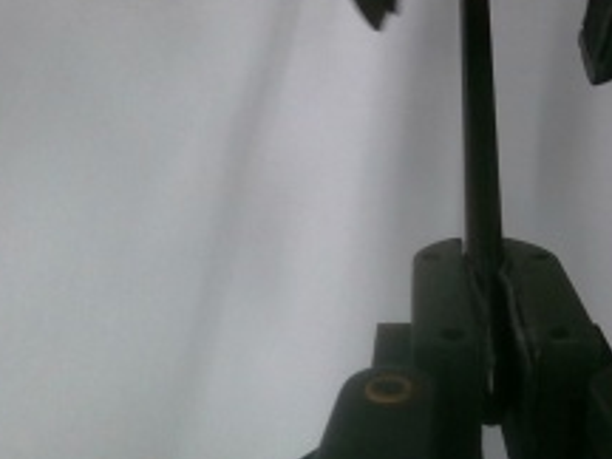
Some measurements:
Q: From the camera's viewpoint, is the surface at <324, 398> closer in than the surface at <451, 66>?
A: Yep.
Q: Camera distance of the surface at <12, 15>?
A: 7.5 inches.
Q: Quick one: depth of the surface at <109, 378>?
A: 6.4 inches.
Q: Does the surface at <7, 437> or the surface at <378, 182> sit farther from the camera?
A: The surface at <378, 182>.
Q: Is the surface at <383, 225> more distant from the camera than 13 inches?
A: Nope.
